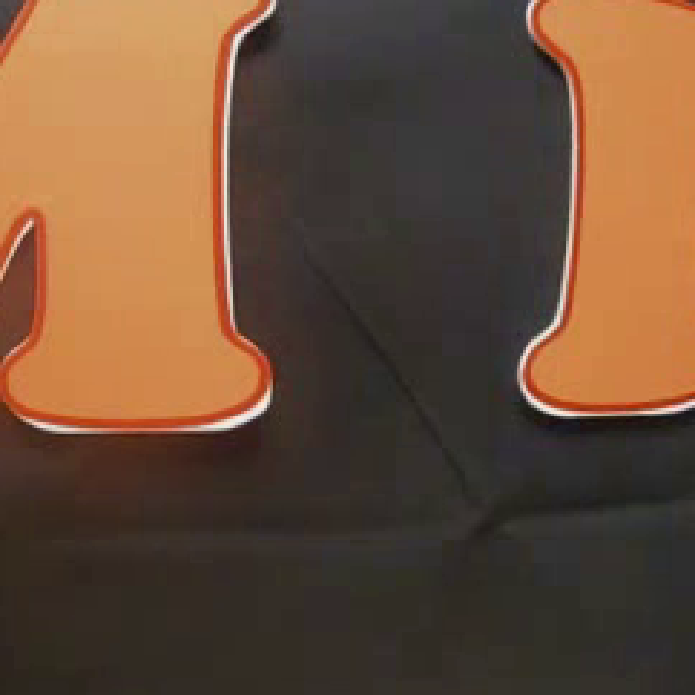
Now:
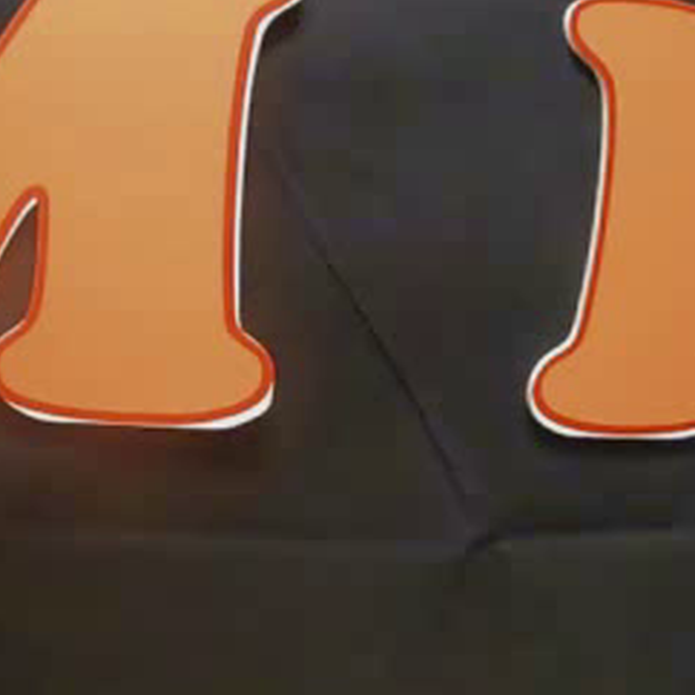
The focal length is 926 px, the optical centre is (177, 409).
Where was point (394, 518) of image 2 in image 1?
[399, 507]
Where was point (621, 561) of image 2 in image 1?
[624, 538]
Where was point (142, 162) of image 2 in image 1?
[130, 179]
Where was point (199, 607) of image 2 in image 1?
[216, 604]
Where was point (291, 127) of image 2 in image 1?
[270, 136]
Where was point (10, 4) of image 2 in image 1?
out of view
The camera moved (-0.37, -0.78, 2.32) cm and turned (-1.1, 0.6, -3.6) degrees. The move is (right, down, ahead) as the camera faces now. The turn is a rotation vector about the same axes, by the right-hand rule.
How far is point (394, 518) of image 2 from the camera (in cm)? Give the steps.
In image 1: (399, 507)
Lens distortion: too large to triangulate
Depth by eye: about 60.5 cm
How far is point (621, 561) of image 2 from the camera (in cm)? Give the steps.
In image 1: (624, 538)
Lens distortion: too large to triangulate
Depth by eye: about 62.8 cm
